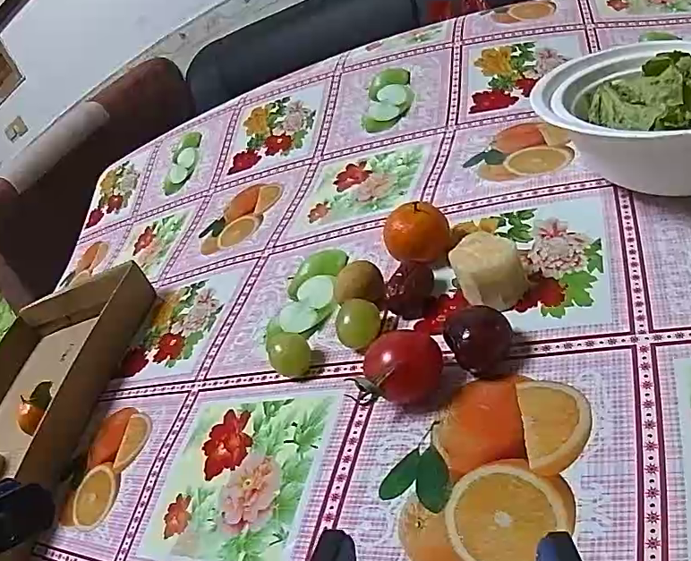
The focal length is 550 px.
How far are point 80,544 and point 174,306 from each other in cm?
19.9

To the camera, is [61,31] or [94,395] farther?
[61,31]

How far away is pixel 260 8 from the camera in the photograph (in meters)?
1.74

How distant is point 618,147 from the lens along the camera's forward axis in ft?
0.77

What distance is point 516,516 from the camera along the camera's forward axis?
169mm

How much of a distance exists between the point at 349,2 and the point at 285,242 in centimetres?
131.4

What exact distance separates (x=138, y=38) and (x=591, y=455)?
7.328 ft

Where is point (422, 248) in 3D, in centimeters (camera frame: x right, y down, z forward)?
(4.1, -1.8, 29.5)

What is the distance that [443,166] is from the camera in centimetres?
38.6

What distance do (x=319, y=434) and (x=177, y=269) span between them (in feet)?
0.91

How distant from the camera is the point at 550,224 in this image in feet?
0.94

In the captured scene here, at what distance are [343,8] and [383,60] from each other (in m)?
1.11

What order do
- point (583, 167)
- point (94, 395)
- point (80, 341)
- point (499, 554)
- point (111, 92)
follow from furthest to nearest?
point (111, 92), point (80, 341), point (94, 395), point (583, 167), point (499, 554)

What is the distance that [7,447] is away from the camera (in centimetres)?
39.0

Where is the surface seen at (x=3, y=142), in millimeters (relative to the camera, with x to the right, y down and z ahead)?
(-1801, -815, 2434)

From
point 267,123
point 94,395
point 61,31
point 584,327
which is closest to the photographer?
point 584,327

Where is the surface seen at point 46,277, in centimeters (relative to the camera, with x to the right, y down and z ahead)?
(-85.3, -5.2, 140.8)

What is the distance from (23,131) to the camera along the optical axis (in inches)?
92.49

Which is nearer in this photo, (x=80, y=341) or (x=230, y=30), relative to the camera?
(x=80, y=341)

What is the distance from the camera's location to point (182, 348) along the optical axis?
1.204 feet

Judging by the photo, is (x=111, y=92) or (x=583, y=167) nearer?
(x=583, y=167)

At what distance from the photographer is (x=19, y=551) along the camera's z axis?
0.905ft

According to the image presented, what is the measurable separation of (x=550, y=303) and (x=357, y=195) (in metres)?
0.20
